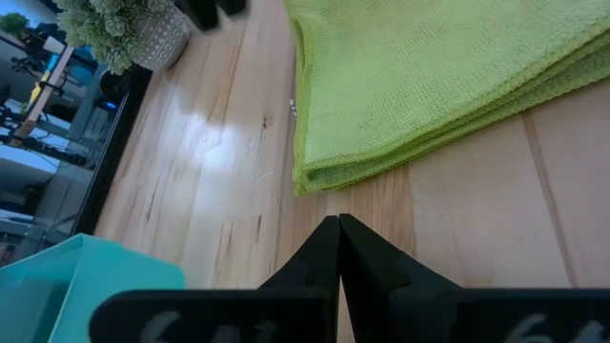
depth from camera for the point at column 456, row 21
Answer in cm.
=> 14.2 cm
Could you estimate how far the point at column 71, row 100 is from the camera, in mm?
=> 2822 mm
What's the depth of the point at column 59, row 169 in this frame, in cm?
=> 335.7 cm
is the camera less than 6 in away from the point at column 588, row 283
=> Yes
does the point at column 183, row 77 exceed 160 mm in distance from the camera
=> Yes
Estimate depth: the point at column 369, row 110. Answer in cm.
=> 15.6 cm
